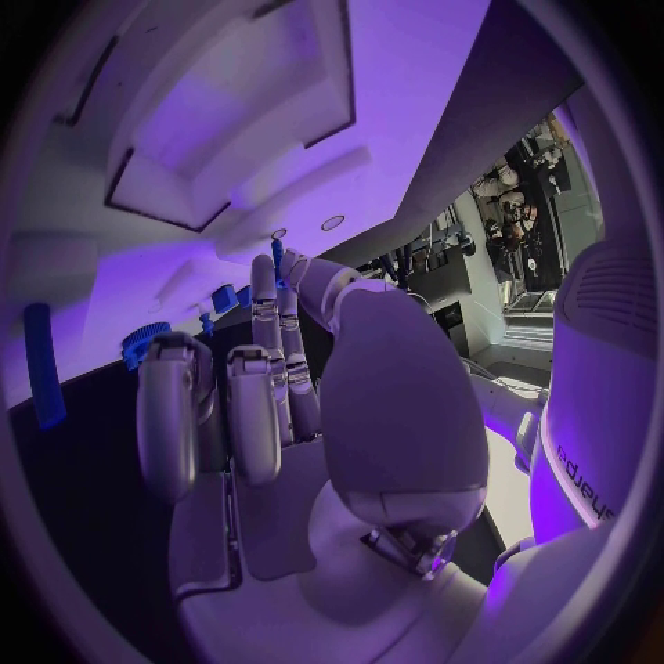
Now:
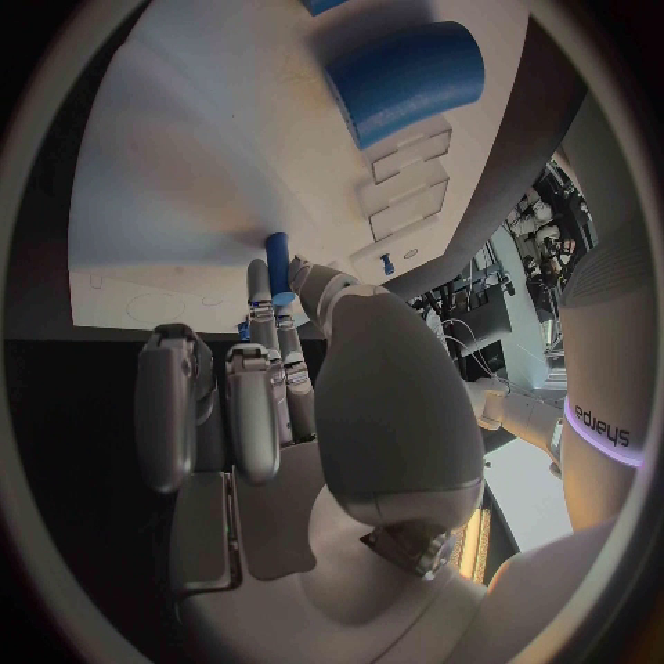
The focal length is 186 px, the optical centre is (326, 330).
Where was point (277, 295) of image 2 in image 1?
moved
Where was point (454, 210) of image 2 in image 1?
[407, 147]
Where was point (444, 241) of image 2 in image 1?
[393, 200]
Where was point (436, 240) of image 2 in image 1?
[378, 198]
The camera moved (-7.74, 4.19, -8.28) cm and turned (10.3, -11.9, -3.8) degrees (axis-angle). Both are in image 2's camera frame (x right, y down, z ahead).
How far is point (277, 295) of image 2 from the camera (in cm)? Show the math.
Match in image 1: it moved, so can't triangulate
Depth by eye ~ 11.9 cm
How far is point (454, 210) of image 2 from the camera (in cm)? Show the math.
Match in image 1: (407, 147)
Lens distortion: too large to triangulate
Depth by eye ~ 17.9 cm
